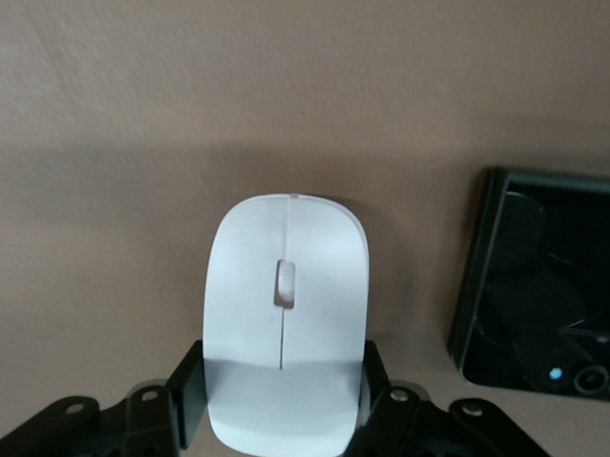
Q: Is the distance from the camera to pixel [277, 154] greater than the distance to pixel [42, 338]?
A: no
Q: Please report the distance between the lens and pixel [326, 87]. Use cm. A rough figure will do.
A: 13
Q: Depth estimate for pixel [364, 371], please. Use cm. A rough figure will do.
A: 14
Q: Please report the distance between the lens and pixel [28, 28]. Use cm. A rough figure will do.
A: 13
